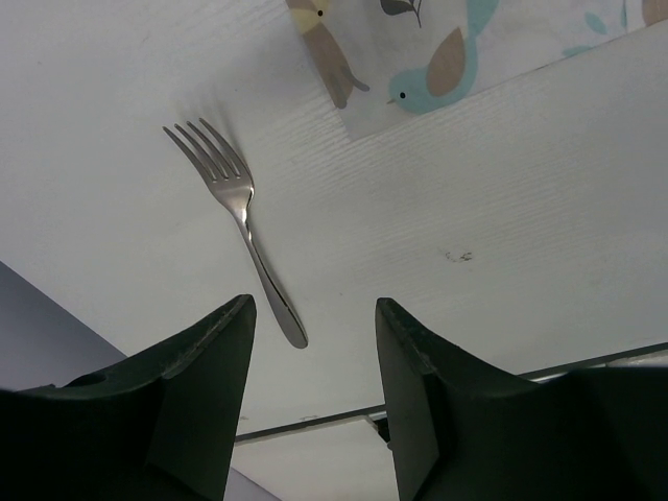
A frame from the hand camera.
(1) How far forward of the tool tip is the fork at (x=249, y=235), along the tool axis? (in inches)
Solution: Around 3.3 inches.
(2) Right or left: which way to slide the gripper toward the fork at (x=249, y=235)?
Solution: Left.
